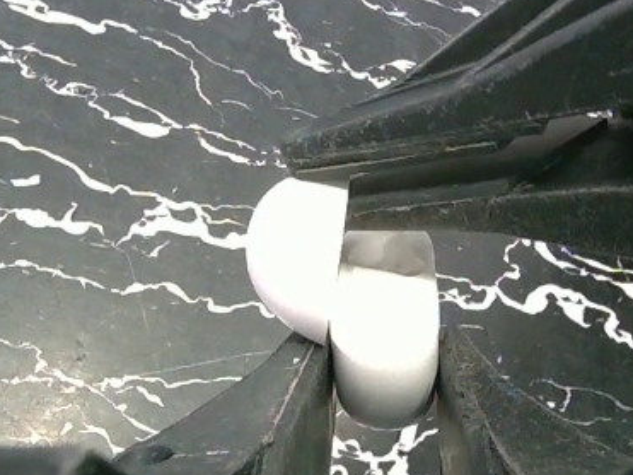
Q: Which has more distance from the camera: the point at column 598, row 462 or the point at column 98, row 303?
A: the point at column 98, row 303
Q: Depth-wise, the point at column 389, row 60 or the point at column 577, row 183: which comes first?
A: the point at column 577, row 183
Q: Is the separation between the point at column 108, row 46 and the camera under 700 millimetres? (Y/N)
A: Y
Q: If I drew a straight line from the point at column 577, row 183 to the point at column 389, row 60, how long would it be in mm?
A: 365 millimetres
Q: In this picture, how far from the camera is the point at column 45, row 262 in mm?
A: 292 millimetres
